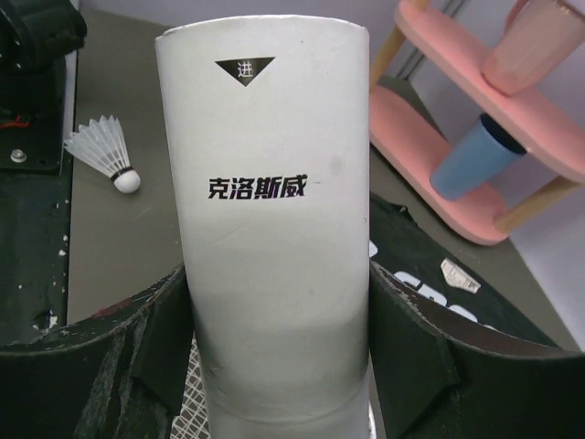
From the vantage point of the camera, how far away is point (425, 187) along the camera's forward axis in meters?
0.599

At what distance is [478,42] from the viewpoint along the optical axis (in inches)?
23.93

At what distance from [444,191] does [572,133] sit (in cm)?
19.5

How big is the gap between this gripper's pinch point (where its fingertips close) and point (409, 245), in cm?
41.5

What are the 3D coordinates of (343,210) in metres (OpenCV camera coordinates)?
(0.014, -0.003, 0.100)

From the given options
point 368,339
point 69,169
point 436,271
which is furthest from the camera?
point 436,271

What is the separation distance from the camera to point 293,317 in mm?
99

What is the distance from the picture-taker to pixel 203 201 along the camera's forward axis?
0.096 meters

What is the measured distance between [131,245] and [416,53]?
824 millimetres

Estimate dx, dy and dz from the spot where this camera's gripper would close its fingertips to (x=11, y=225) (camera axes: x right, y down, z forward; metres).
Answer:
(-0.261, -0.017, 0.185)

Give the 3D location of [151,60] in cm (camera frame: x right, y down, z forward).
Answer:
(-21.8, -25.0, 55.0)

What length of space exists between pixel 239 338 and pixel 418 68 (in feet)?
3.136

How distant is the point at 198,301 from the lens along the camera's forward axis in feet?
0.360

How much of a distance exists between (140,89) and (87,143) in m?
0.167

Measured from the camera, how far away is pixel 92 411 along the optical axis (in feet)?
0.219

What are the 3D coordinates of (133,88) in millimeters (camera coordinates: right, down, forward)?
(-224, -190, 502)

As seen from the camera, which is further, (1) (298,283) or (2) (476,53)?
(2) (476,53)

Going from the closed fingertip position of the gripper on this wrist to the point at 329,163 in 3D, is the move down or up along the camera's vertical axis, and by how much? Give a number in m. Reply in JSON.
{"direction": "up", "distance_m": 0.036}

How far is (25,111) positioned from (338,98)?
429mm

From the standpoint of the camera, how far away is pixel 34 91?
0.370m

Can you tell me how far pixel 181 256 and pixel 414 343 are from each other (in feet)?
1.085

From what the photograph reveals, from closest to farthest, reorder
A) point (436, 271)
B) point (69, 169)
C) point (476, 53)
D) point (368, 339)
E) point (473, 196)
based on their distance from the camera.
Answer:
point (368, 339) → point (69, 169) → point (436, 271) → point (476, 53) → point (473, 196)

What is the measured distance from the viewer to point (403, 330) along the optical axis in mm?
102

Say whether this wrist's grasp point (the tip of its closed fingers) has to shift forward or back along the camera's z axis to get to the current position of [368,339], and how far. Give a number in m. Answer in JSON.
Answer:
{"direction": "back", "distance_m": 0.023}

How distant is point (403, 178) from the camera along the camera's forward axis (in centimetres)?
63.5

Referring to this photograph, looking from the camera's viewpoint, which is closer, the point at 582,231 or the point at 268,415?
the point at 268,415

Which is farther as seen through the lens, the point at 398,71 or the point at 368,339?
the point at 398,71
